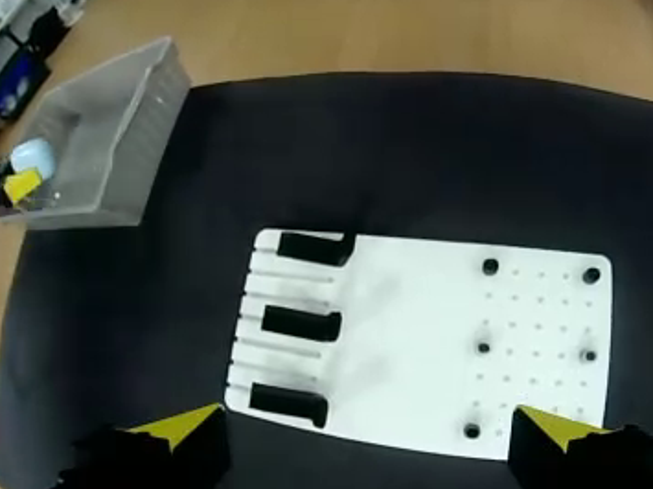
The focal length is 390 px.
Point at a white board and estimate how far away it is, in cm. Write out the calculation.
Position in the image: (427, 337)
Edges: (410, 449), (430, 239)
Apparent span = sqrt((430 - 410)**2 + (449 - 239)**2) = 211 px
True span ~ 16.1 cm
Distance = focal length * true span / apparent span = 390 * 16.1 / 211 = 29.8 cm
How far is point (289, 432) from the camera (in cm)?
28.7
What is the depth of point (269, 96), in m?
0.389
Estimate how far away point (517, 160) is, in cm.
31.2
